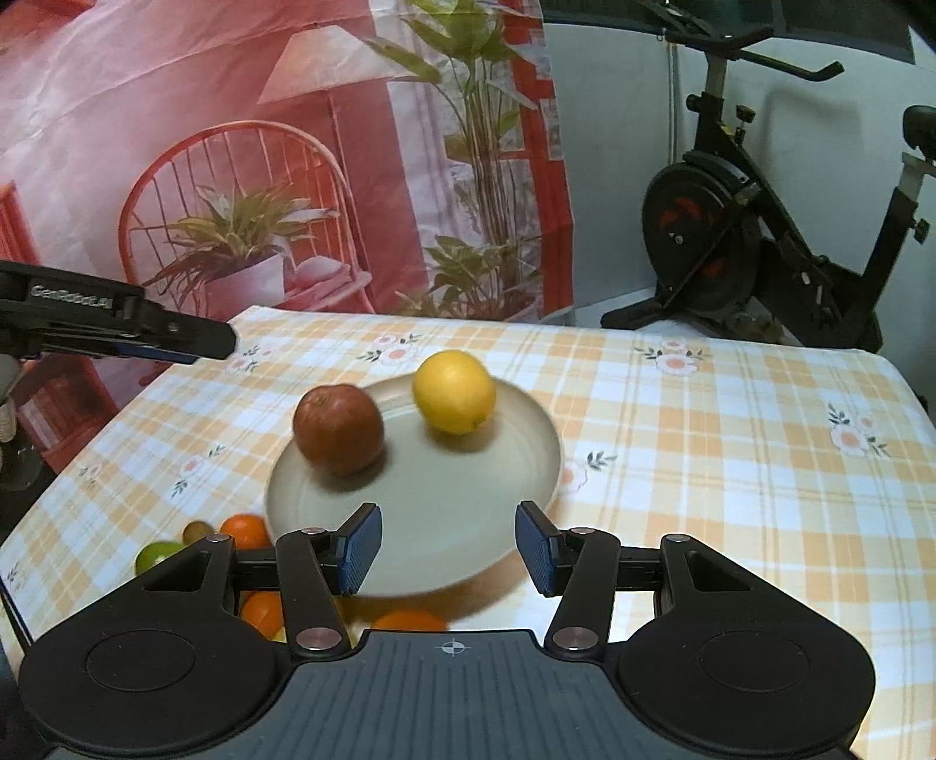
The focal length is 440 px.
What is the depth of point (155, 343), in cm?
16.1
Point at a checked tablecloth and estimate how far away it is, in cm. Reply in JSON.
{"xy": [732, 445], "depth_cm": 25.9}
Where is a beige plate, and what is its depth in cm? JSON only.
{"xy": [527, 462], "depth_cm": 28.1}
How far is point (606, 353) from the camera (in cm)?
37.7
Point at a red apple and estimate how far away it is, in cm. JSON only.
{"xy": [338, 428], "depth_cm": 27.4}
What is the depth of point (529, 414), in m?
0.298
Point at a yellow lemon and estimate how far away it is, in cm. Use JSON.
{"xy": [455, 390], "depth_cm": 29.2}
